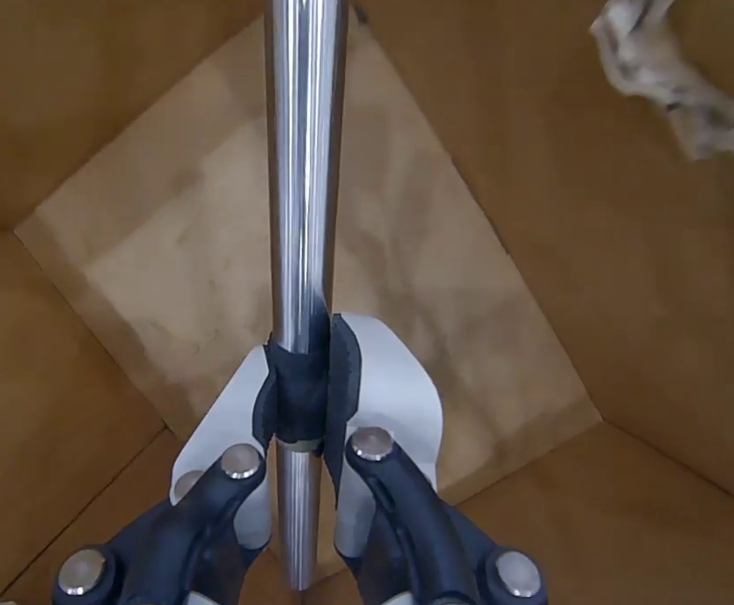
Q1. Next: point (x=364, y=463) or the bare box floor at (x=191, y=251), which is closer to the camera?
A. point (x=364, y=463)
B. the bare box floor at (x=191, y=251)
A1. A

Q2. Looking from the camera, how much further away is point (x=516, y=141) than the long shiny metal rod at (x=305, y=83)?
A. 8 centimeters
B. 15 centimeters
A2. A

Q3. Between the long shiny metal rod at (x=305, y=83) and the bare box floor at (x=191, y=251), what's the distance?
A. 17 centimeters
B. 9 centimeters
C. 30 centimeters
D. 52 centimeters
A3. A

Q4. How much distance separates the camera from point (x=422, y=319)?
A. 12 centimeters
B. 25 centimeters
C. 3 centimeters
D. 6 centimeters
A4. B

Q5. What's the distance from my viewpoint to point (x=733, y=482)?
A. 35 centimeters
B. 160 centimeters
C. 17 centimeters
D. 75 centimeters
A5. C

